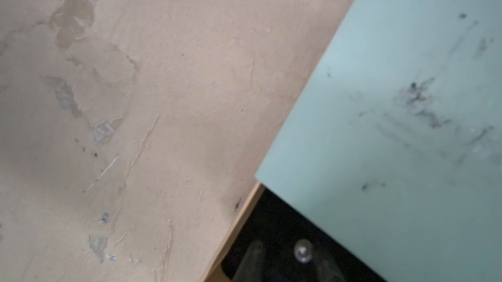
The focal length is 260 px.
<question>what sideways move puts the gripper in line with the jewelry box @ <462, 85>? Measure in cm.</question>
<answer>Approximately 5.3 cm right.</answer>
